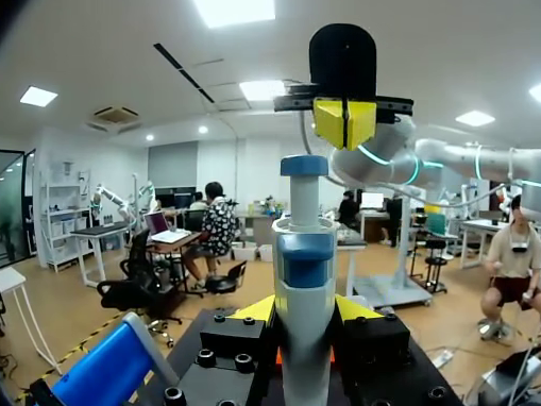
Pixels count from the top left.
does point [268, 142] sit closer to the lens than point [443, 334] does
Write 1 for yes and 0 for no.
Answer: 0
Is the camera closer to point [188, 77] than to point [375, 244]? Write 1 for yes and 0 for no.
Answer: 1
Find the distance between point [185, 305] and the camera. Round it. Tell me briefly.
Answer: Roughly 7 ft.
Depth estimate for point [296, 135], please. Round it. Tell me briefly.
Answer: The depth is 17 ft.
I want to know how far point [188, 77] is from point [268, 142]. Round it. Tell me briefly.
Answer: 10 ft or so.
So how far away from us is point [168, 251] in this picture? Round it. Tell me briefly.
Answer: It's 6 ft away.
